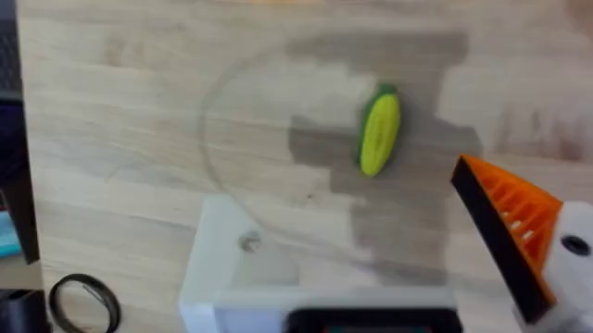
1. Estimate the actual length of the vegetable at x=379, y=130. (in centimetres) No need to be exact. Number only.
10
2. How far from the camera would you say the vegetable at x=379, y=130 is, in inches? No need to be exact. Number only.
13
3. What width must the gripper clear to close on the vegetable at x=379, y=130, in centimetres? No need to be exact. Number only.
4
